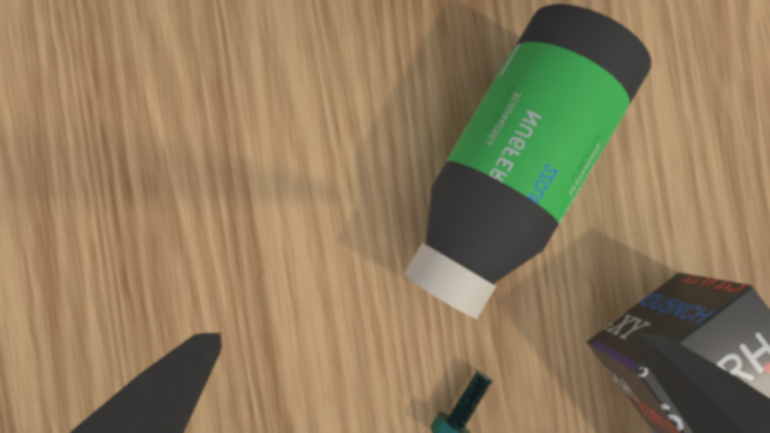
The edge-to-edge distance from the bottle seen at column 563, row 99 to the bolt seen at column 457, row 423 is 1 inch.
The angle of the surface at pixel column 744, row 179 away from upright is 90 degrees.
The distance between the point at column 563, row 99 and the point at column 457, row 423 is 5 inches.
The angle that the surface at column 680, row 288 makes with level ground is 90 degrees.
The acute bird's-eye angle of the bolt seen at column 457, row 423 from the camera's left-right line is 58 degrees.
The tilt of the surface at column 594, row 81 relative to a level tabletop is 10 degrees.
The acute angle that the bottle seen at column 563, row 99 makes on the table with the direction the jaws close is 59 degrees.
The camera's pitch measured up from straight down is 0 degrees.
